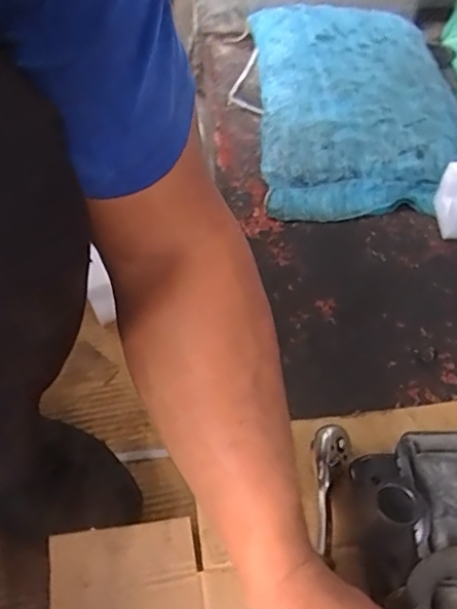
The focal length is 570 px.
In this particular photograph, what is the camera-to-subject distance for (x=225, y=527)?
348 mm

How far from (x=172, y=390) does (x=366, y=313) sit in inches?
12.93

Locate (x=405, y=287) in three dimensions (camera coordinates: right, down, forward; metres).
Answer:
(0.198, -0.019, 0.644)

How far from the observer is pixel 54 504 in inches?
19.57

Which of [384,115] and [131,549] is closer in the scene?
[131,549]

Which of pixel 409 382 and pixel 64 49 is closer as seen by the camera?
pixel 64 49

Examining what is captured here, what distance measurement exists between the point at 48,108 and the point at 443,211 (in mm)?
554

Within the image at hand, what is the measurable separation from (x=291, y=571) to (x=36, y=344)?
192 millimetres

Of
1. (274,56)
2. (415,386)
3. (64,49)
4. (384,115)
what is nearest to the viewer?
(64,49)

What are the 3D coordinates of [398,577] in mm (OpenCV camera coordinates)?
(123, 197, 405)

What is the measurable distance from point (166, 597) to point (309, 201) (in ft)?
1.55

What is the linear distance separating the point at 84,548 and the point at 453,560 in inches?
11.15

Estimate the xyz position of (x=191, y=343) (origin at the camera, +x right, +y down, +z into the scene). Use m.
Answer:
(-0.022, 0.023, 0.339)

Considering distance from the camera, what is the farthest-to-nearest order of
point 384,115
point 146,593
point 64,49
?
point 384,115, point 146,593, point 64,49

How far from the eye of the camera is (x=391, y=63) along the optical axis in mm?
798

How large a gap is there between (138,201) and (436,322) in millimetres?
418

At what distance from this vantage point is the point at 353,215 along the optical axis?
2.344 feet

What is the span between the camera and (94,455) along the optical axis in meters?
0.54

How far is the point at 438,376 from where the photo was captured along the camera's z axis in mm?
572

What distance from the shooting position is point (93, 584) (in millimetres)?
447

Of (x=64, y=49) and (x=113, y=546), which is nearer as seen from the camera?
(x=64, y=49)

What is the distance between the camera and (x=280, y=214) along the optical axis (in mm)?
710

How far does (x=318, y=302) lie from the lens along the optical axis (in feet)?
2.06
